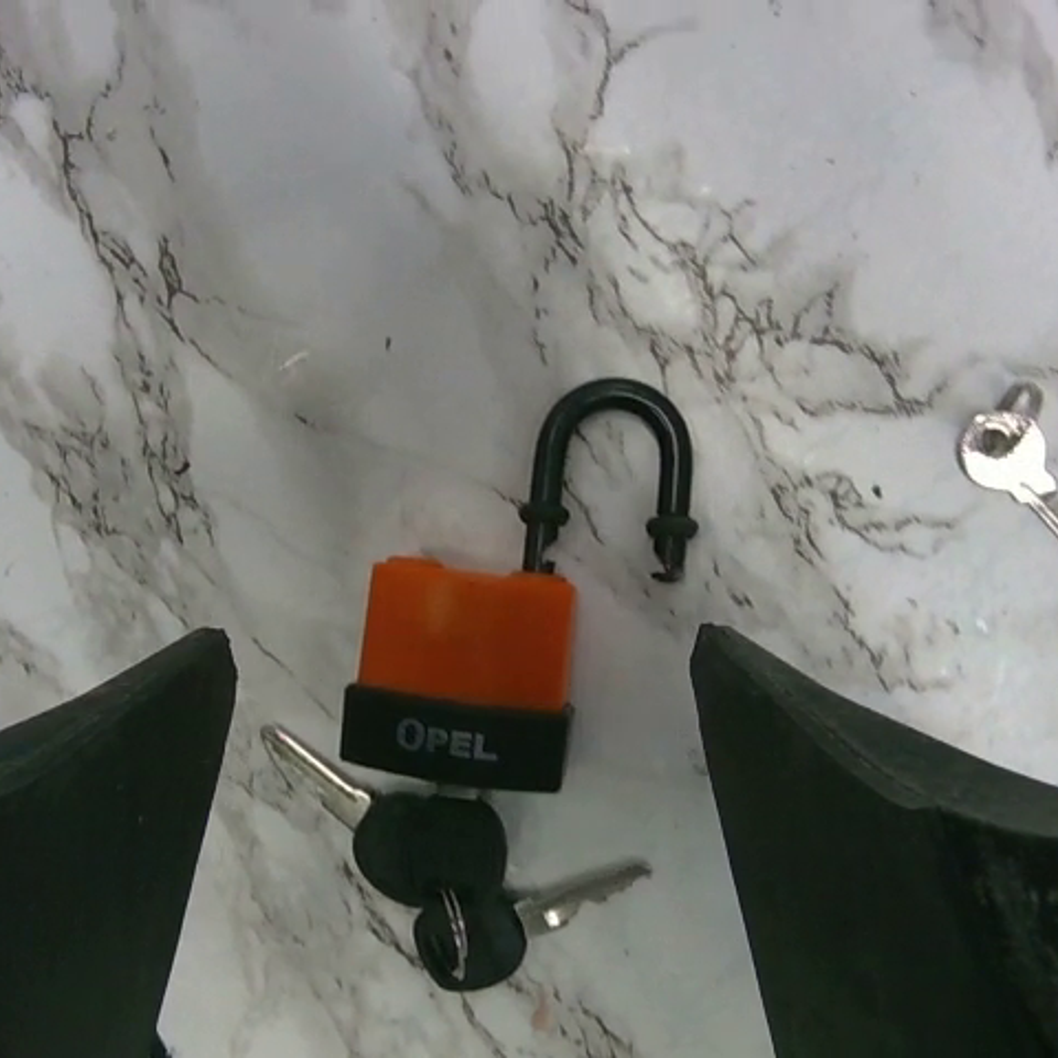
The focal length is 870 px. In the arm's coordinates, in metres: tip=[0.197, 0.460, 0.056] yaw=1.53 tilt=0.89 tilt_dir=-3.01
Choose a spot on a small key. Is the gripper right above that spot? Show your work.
Small key: pixel (474, 937)
Spot straight below the gripper: (488, 634)
Offset right in the image ≈ -0.005 m
Offset up in the image ≈ -0.064 m
Image right, in the arm's axes = (cos(yaw), sin(yaw)) = (cos(1.53), sin(1.53)) = (0.041, 0.999)
Image up, in the arm's axes = (-sin(yaw), cos(yaw)) = (-0.999, 0.041)
Move = offset right · image right + offset up · image up = -0.005 · (0.041, 0.999) + (-0.064) · (-0.999, 0.041) = (0.064, -0.008) m
Goal = tip + move = (0.197, 0.460) + (0.064, -0.008) = (0.261, 0.452) m
Distance to move = √(0.064² + (-0.008)²) = 0.064 m
Lined up (within 0.02 m)? 0.064 ≥ 0.02, so no
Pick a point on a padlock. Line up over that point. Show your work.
Padlock: pixel (459, 695)
Spot straight below the gripper: (488, 634)
Offset right in the image ≈ -0.006 m
Offset up in the image ≈ -0.012 m
Image right, in the arm's axes = (cos(yaw), sin(yaw)) = (cos(1.53), sin(1.53)) = (0.041, 0.999)
Image up, in the arm's axes = (-sin(yaw), cos(yaw)) = (-0.999, 0.041)
Move = offset right · image right + offset up · image up = -0.006 · (0.041, 0.999) + (-0.012) · (-0.999, 0.041) = (0.012, -0.006) m
Goal = tip + move = (0.197, 0.460) + (0.012, -0.006) = (0.209, 0.454) m
Distance to move = √(0.012² + (-0.006)²) = 0.013 m
Lined up before the move (within 0.02 m)? 0.013 < 0.02, so yes
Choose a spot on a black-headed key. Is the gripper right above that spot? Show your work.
Black-headed key: pixel (419, 843)
Spot straight below the gripper: (488, 634)
Offset right in the image ≈ -0.016 m
Offset up in the image ≈ -0.045 m
Image right, in the arm's axes = (cos(yaw), sin(yaw)) = (cos(1.53), sin(1.53)) = (0.041, 0.999)
Image up, in the arm's axes = (-sin(yaw), cos(yaw)) = (-0.999, 0.041)
Move = offset right · image right + offset up · image up = -0.016 · (0.041, 0.999) + (-0.045) · (-0.999, 0.041) = (0.044, -0.018) m
Goal = tip + move = (0.197, 0.460) + (0.044, -0.018) = (0.241, 0.442) m
Distance to move = √(0.044² + (-0.018)²) = 0.048 m
Lined up (within 0.02 m)? 0.048 ≥ 0.02, so no
